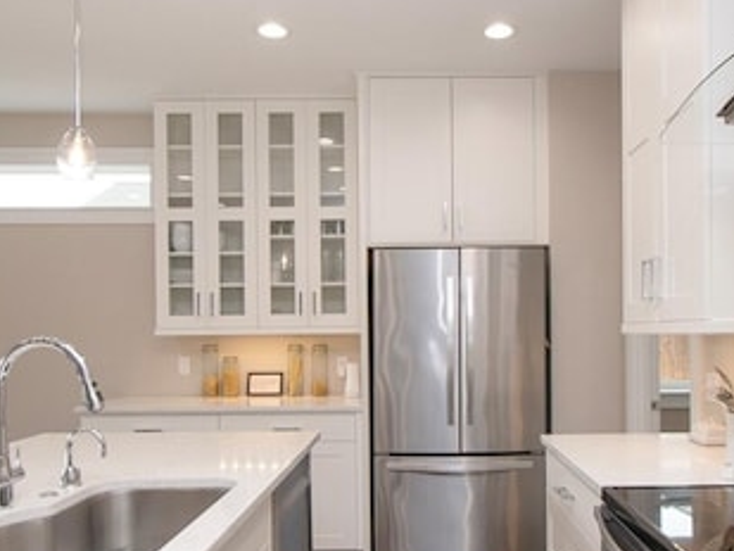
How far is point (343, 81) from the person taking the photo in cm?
396

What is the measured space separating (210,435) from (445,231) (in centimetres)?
168

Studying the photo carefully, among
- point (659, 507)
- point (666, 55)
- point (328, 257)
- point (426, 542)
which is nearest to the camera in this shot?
point (659, 507)

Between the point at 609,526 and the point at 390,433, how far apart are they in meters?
2.10

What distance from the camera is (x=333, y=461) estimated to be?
3.69 meters

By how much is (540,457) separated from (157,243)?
2.50 m

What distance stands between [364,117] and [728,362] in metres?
2.27

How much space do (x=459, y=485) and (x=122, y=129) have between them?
3087 mm

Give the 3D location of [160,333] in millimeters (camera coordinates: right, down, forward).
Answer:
(-1188, 357, 4227)

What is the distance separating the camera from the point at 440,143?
378 centimetres

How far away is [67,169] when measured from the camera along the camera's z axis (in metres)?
2.69

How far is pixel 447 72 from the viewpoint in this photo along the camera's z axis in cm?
378

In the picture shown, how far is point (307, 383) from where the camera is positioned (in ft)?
14.3

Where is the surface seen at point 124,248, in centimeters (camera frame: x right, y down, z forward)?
(-150, -15, 463)

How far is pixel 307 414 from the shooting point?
12.2 feet

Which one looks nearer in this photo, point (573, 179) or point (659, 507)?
point (659, 507)

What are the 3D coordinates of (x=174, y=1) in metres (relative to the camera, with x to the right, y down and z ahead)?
(-0.77, -1.11, 3.06)

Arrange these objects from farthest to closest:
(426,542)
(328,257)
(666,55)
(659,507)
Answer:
(328,257) → (426,542) → (666,55) → (659,507)

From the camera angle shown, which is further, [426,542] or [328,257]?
[328,257]

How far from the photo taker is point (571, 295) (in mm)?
3609

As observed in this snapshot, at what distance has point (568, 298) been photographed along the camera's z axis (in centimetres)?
361

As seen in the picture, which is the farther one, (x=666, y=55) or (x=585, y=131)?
(x=585, y=131)

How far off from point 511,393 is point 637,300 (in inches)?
50.1
